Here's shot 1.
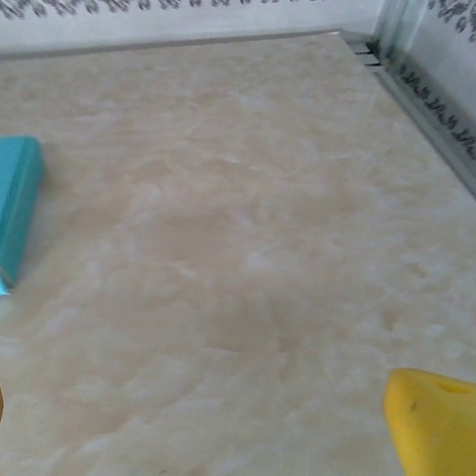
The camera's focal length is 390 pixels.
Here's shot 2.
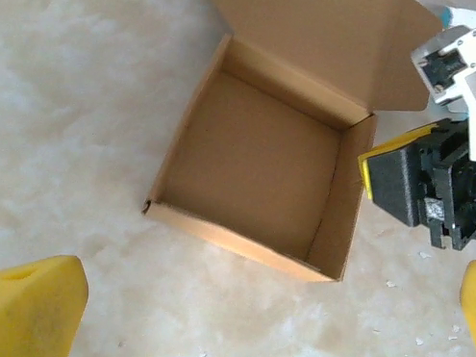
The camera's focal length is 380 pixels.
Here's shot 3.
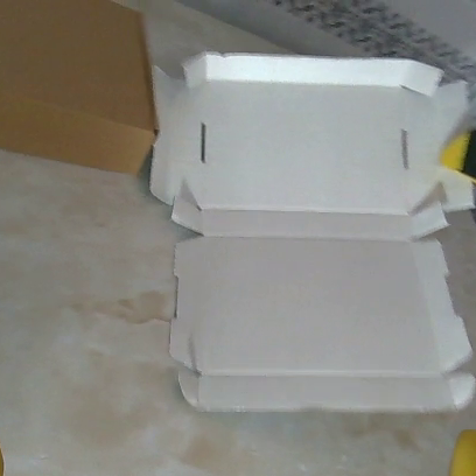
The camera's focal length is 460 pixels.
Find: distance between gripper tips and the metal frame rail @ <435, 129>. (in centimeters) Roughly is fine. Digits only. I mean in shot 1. 42
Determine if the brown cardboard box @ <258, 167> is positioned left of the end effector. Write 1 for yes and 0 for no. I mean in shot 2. 1
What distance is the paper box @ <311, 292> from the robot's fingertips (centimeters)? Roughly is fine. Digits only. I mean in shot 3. 31
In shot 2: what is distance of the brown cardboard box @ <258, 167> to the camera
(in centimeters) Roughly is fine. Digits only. 34
